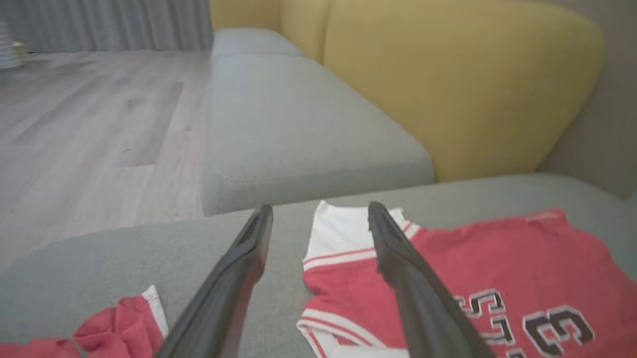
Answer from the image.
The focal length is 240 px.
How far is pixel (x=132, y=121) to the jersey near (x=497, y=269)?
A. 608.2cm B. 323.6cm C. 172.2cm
C
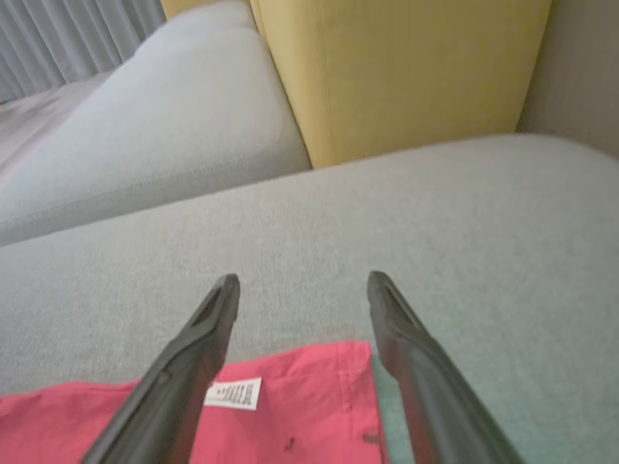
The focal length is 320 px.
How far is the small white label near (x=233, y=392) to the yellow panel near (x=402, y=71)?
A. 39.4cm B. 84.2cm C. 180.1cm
A
